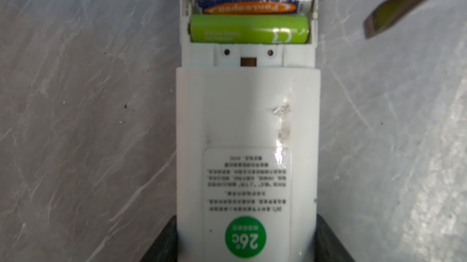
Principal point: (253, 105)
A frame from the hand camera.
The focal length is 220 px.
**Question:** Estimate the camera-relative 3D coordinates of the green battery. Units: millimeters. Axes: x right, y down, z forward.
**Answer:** (-10, -25, 80)

